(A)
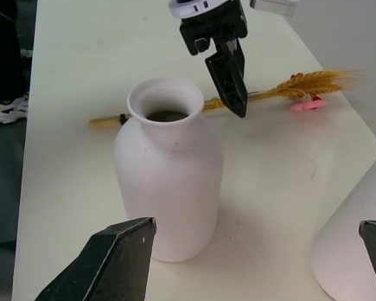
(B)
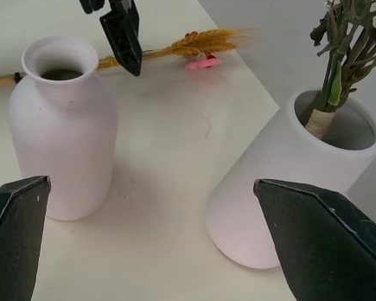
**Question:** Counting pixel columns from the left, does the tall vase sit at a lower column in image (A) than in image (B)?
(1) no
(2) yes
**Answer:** 1

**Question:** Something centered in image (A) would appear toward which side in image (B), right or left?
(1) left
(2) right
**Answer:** 1

